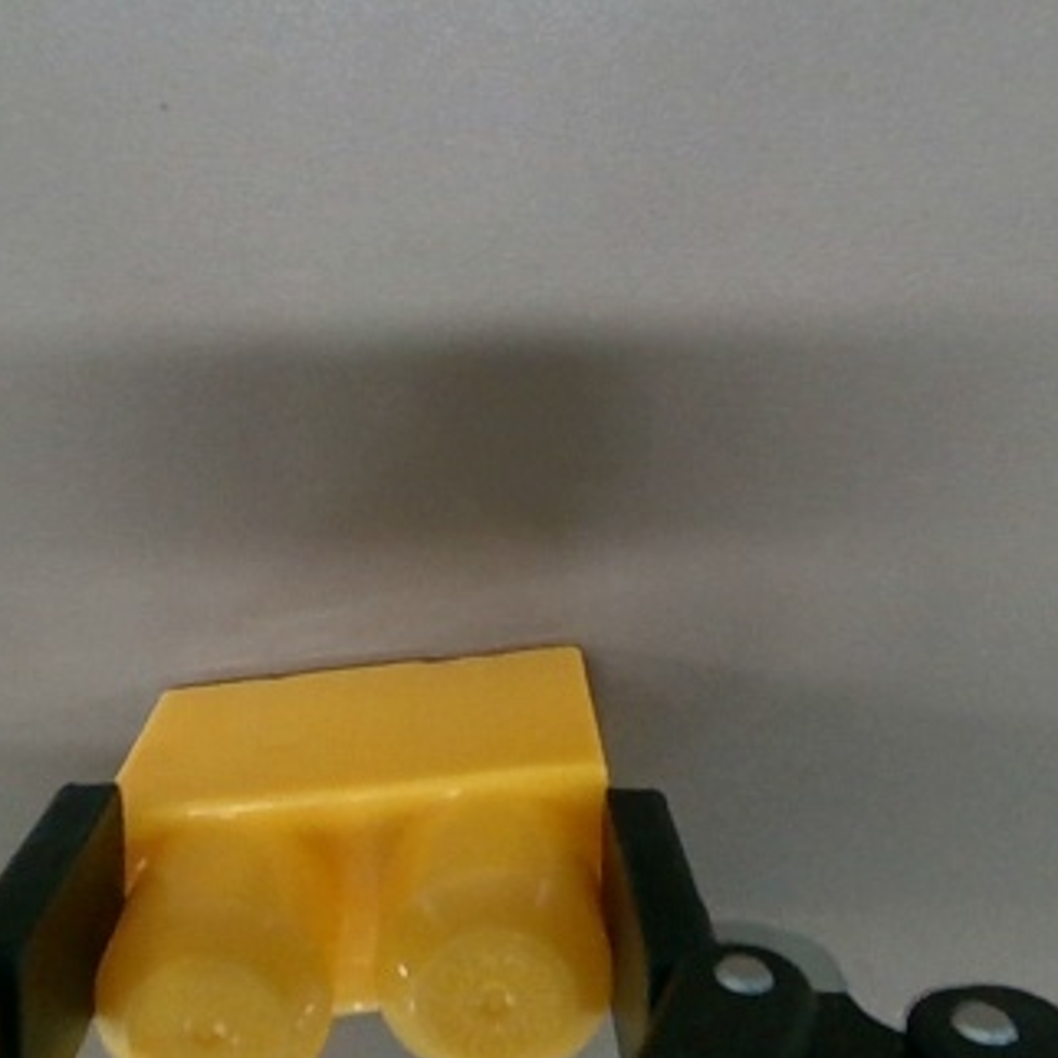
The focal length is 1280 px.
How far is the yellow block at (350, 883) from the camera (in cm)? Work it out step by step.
Actual span ~ 4.6 cm
Edges: (329, 670), (363, 1010)
Span in the image = sqrt((363 - 329)**2 + (1010 - 670)**2) = 342 px
Depth = focal length * actual span / span in the image = 1280 * 4.6 / 342 = 17.2 cm
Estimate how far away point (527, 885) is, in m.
0.144
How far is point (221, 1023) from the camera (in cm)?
13.9
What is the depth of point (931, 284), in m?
0.172
